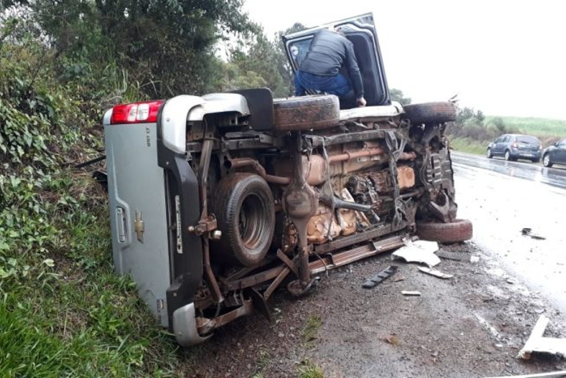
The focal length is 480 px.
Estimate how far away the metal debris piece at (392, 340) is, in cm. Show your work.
Edges: (383, 340), (399, 340)
Physical size ≈ 10.8 cm
Size in the image = 399 - 383 = 16 px
Distance = focal length * physical size / size in the image = 480 * 10.8 / 16 = 324.0 cm
